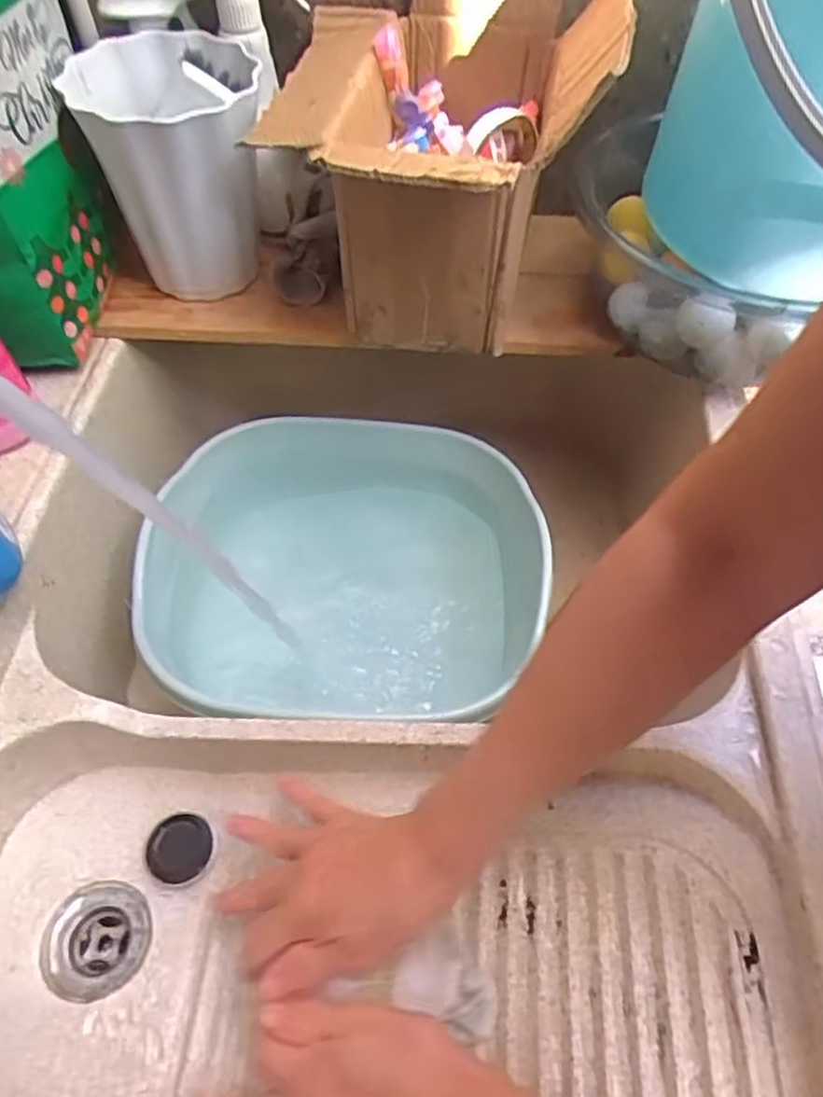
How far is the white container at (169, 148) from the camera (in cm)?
58.5
